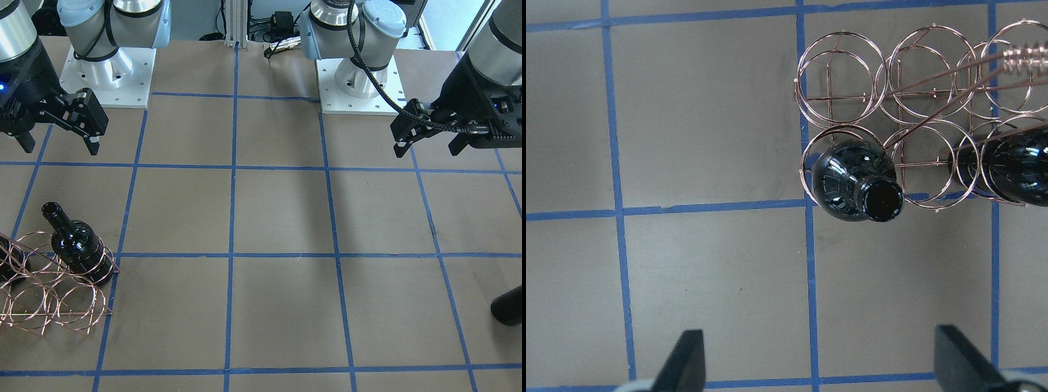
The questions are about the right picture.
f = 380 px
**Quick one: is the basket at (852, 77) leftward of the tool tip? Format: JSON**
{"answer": false}

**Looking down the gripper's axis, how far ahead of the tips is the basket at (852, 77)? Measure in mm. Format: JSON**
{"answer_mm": 330}

